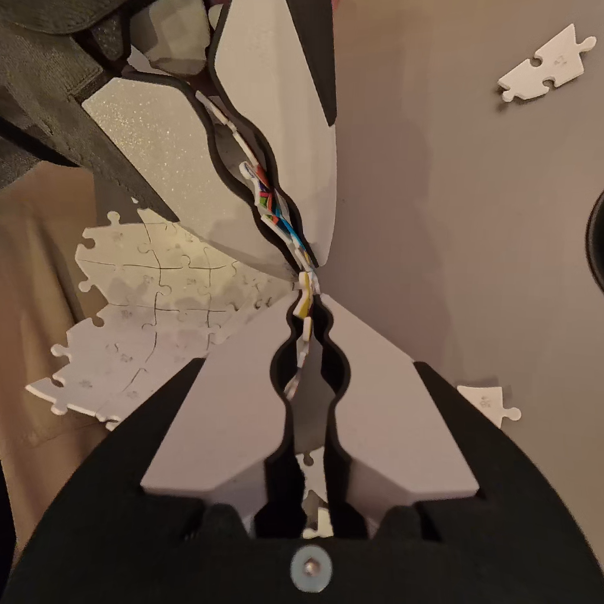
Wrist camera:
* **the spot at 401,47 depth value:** 20.8 cm
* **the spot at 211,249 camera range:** 19.2 cm
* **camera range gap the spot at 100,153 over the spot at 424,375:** 2.4 cm
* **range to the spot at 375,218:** 19.4 cm
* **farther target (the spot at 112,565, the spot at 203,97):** The spot at 203,97
